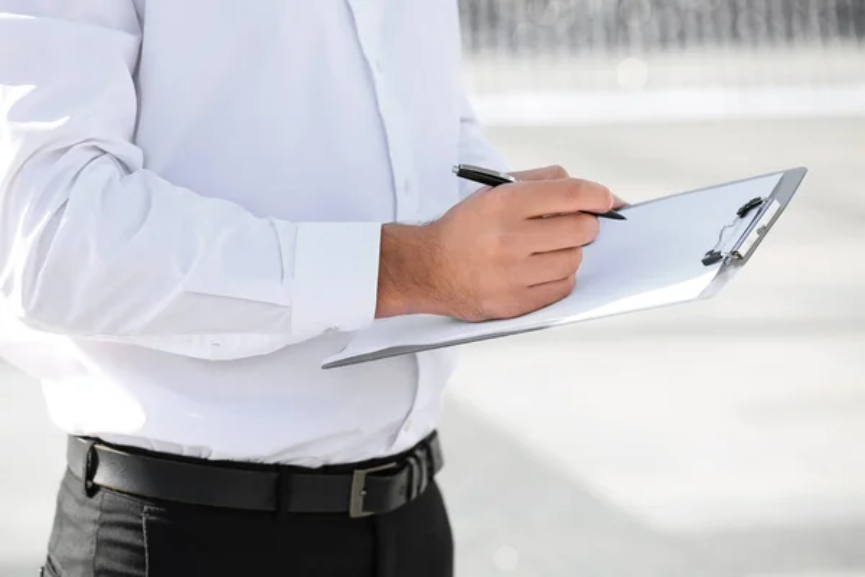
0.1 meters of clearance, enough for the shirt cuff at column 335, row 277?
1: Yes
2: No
1: Yes
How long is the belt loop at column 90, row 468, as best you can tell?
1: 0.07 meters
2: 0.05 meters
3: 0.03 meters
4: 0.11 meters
2: 0.05 meters
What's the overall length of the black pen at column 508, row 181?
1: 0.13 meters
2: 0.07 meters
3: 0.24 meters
1: 0.13 meters
